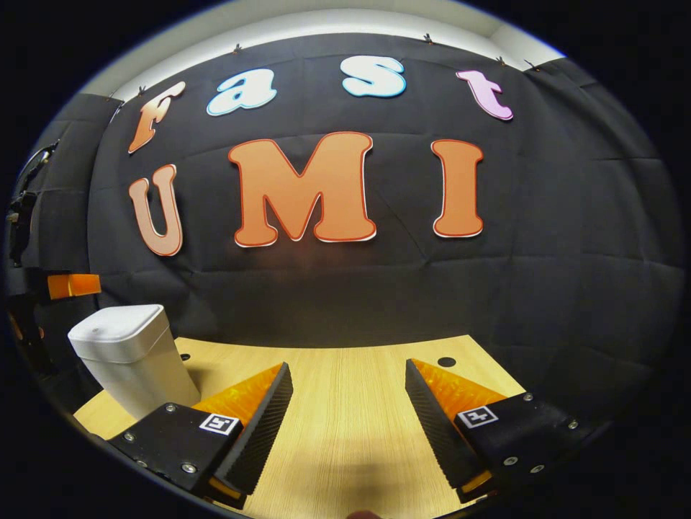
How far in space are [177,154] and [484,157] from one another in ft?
3.070

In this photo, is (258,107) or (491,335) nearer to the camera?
(258,107)

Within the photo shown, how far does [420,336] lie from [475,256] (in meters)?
0.330

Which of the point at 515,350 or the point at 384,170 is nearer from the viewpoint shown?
the point at 384,170

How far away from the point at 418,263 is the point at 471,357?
37.3 cm

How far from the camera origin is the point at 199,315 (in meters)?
0.646

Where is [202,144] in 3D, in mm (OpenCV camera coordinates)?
(-420, -394, 505)

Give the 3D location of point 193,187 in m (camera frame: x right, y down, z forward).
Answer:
(-0.444, -0.246, 0.537)

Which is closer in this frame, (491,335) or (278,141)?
(278,141)

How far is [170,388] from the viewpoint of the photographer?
0.908 feet

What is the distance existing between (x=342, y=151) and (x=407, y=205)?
22.6cm

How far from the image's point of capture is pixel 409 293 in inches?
24.83

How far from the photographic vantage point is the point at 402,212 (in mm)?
568

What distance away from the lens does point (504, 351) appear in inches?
27.36

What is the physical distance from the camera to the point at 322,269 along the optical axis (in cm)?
60.6

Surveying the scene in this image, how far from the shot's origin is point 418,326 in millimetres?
666

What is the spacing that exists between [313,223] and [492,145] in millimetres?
610

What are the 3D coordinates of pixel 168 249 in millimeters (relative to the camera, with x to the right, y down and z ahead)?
(-554, -40, 566)

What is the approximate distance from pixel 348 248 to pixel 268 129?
434 mm

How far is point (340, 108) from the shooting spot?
49.4 cm

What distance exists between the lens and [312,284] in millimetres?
617
